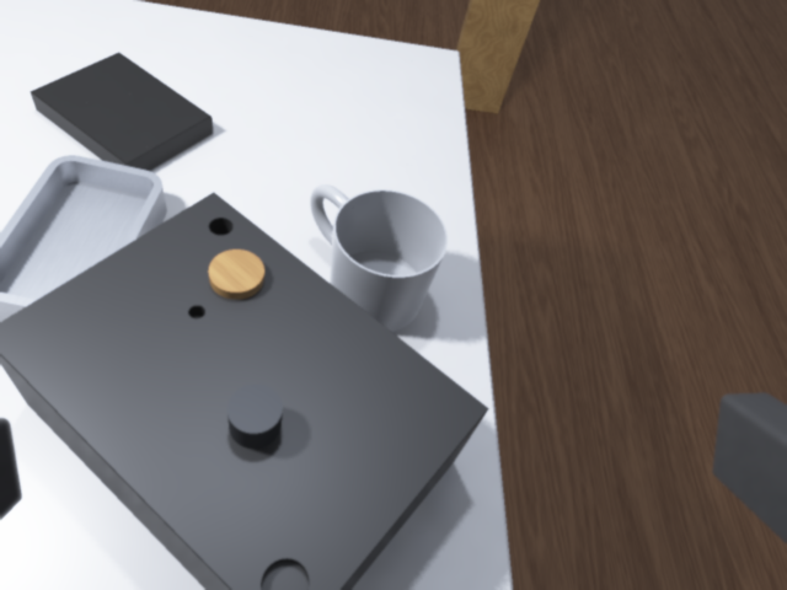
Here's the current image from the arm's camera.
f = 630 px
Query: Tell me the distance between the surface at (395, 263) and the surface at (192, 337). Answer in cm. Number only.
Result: 18
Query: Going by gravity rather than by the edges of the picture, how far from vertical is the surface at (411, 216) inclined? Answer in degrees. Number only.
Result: 2
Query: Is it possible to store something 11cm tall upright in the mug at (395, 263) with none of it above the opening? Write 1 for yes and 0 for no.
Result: 0
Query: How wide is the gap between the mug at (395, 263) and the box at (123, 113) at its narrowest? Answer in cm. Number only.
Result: 13
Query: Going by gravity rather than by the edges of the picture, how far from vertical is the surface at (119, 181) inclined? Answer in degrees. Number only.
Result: 0
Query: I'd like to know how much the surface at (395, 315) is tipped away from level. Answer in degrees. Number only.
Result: 87
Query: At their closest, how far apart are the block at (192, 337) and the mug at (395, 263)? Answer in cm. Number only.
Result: 3
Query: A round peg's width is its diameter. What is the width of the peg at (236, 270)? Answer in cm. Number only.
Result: 3
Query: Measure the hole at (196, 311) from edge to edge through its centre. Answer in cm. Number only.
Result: 1
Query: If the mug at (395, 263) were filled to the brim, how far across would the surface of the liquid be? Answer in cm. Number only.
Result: 7
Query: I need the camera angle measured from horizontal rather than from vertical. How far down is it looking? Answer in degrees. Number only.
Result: 53
